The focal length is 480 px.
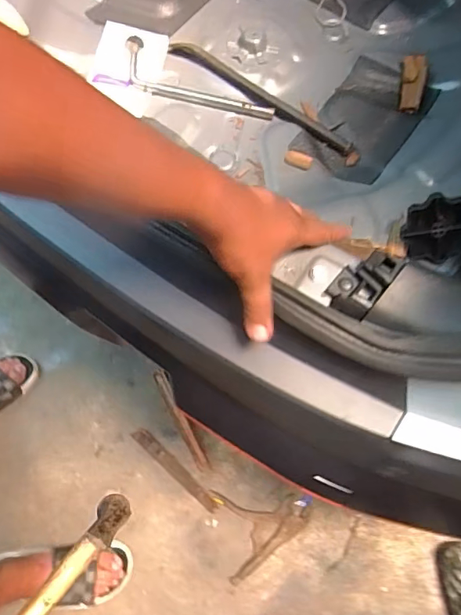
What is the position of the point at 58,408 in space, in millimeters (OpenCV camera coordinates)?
(-386, 228, 1053)

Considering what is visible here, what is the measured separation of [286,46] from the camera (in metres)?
0.81

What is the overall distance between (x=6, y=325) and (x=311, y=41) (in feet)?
2.91

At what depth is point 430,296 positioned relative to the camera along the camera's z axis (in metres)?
0.42

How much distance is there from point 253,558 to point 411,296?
0.72 m

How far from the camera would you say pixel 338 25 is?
32.65 inches

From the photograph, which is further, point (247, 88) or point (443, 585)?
point (443, 585)

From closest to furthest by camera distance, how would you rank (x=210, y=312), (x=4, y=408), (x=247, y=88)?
(x=210, y=312), (x=247, y=88), (x=4, y=408)

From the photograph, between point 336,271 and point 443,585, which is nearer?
point 336,271

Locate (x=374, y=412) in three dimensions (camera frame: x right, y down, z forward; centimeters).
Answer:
(13.4, 9.9, 44.3)

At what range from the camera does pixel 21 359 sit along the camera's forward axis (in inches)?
42.34

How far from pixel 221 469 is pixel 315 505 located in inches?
8.02

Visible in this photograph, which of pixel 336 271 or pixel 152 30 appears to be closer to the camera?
pixel 336 271

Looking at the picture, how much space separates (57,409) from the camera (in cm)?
105.2

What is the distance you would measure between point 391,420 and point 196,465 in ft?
2.10

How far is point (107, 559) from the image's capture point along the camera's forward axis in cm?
89.9

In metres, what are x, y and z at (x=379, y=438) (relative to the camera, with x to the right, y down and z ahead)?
(0.139, 0.123, 0.442)

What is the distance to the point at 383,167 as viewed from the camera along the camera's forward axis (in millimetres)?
715

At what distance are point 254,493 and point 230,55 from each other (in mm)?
823

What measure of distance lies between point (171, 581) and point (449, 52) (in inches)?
41.93

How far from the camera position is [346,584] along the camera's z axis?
0.91m

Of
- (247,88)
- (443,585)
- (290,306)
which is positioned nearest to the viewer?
(290,306)

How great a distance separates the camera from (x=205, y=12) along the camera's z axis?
840 mm
